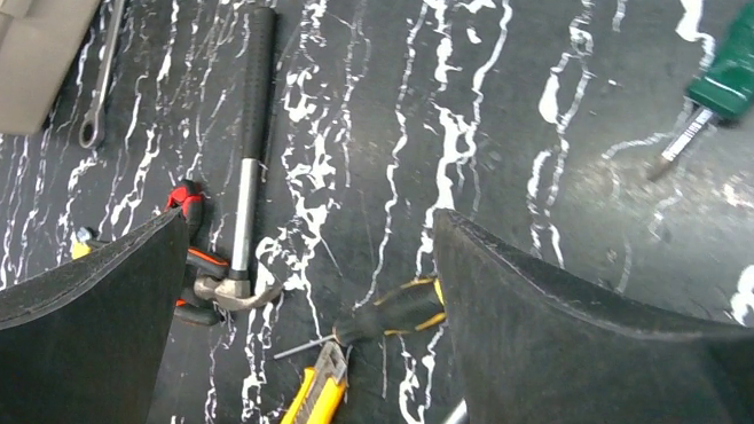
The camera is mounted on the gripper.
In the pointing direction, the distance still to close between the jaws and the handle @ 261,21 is 26.7 centimetres.
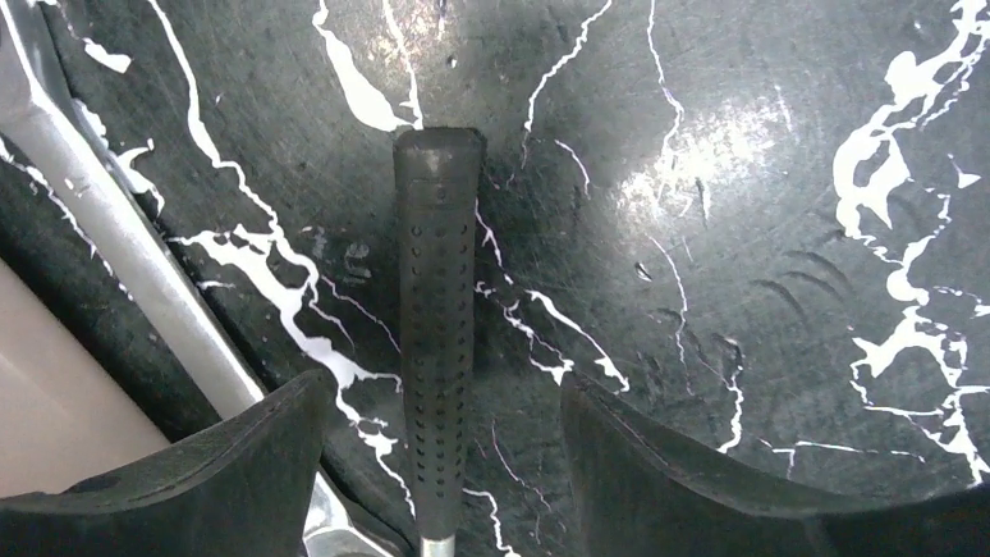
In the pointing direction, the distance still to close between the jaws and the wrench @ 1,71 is 4.9 centimetres.
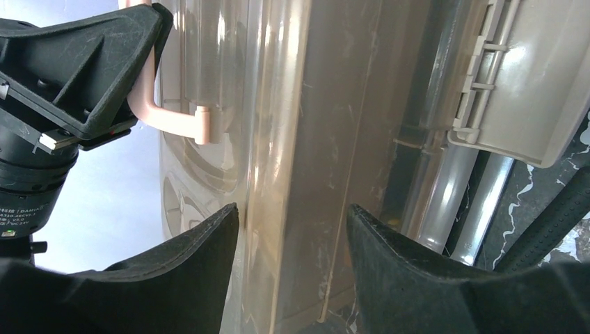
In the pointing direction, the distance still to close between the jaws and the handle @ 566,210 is 3.1 centimetres.
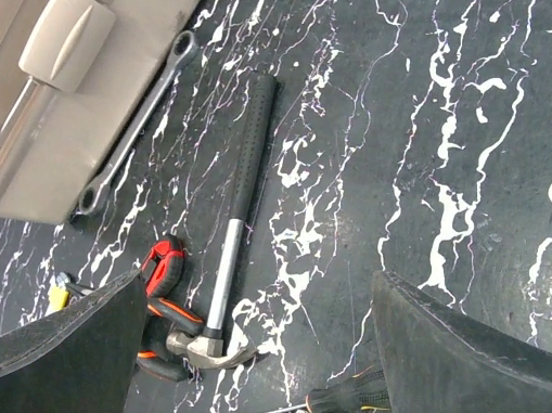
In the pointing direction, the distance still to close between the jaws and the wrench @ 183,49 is 38.3 centimetres.
